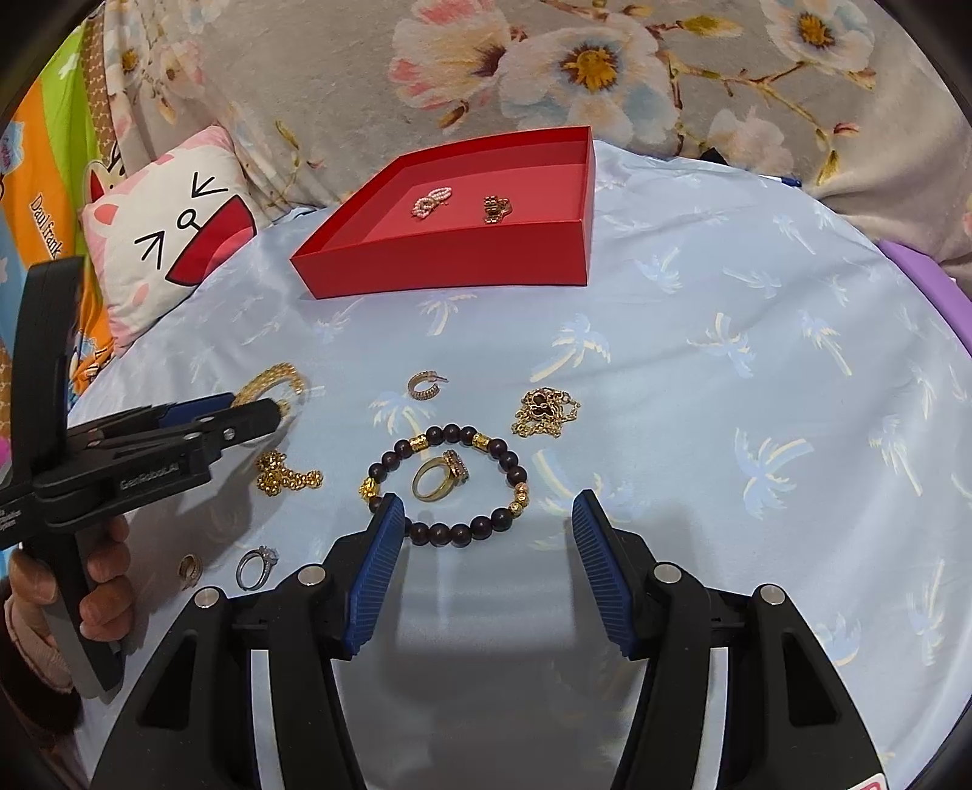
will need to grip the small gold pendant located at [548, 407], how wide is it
2.3 cm.
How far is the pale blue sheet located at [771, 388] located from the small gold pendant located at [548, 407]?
12.0 cm.
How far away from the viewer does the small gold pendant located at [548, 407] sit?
17.2 cm.
